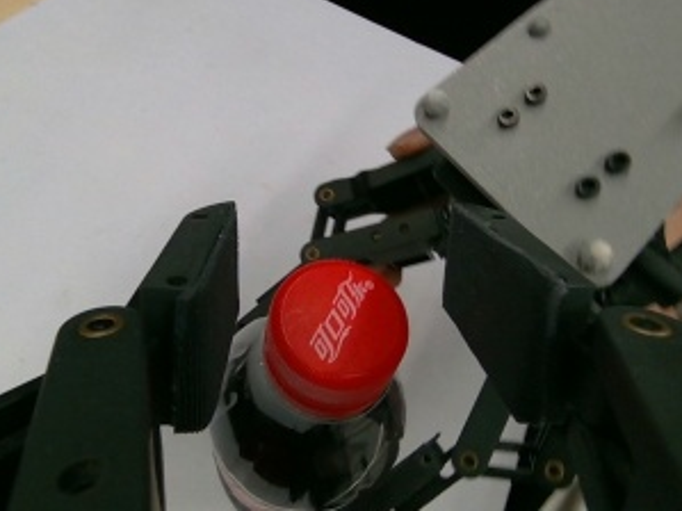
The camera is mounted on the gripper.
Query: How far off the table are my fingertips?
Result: 20cm.
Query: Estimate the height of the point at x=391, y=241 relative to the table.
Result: 15cm.
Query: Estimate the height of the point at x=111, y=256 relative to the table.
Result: 0cm.
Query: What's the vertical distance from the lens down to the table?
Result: 29cm.
